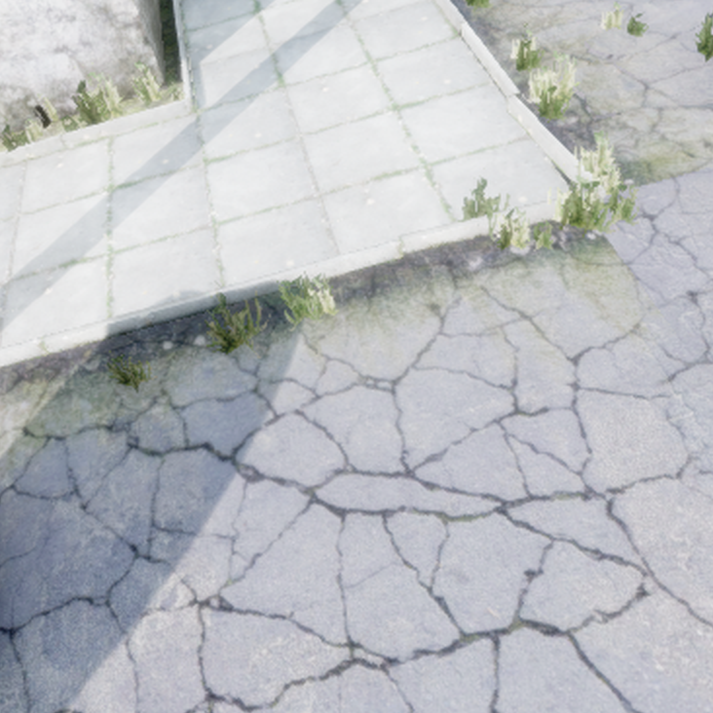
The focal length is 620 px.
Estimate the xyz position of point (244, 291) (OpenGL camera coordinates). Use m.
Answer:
(-0.91, 0.51, -5.01)

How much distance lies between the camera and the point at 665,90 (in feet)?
19.8

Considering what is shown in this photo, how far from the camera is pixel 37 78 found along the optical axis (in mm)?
6989

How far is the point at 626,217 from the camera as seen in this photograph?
16.6 ft

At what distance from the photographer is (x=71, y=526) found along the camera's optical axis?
3.99 meters

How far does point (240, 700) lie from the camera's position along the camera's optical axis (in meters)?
3.22

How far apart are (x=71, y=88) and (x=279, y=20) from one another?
2713mm

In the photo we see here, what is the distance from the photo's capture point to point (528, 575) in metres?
3.47

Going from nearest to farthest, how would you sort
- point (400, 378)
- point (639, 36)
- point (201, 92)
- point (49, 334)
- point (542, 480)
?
point (542, 480), point (400, 378), point (49, 334), point (639, 36), point (201, 92)

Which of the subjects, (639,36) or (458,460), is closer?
(458,460)

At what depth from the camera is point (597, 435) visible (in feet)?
13.0

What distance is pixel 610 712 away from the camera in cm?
302

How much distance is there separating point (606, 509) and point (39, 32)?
7.14m

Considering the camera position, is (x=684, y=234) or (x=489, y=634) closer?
(x=489, y=634)

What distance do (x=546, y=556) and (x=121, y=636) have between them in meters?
2.51

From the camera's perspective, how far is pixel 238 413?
14.4 feet

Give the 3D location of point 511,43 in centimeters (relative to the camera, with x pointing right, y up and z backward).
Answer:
(159, 324, -692)

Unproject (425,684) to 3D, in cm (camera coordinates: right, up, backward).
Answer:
(36, -172, -318)

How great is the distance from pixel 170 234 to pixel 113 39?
2.77m

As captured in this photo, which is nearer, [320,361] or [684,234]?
[320,361]

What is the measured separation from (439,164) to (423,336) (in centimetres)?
200

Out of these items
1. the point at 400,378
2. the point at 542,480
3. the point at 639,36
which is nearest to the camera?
the point at 542,480

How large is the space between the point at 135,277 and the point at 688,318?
4.35 metres
